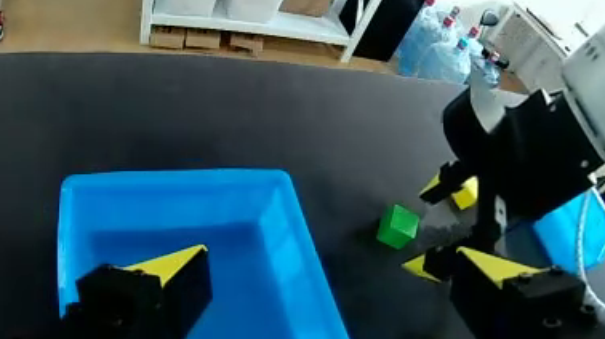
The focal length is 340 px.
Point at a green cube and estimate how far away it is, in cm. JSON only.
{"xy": [399, 226], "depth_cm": 31.7}
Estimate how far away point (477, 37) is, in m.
2.04
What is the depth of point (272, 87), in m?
0.42
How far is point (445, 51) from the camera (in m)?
1.68
